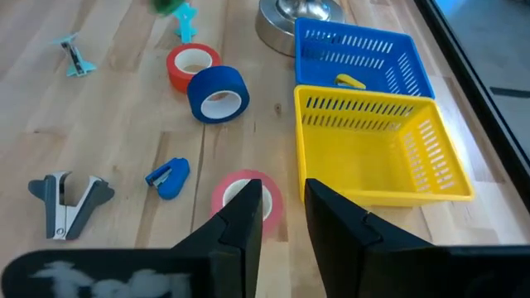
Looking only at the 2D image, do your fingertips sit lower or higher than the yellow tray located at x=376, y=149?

lower

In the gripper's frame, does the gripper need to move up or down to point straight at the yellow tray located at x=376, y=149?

down

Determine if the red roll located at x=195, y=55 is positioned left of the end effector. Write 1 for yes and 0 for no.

1

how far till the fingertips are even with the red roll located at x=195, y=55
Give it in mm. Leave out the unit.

247

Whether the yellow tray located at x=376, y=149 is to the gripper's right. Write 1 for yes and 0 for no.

1

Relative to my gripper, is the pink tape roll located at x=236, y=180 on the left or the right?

left

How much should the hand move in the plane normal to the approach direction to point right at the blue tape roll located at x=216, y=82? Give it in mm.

55 to the left, then 25 up

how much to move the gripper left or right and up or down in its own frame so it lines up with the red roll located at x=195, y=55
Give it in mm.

93 to the left, then 47 up

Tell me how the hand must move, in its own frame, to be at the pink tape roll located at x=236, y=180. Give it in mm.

35 to the left, then 56 down, then 120 forward

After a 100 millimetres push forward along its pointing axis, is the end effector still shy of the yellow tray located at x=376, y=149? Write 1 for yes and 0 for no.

1

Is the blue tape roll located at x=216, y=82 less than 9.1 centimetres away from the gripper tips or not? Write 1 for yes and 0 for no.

0

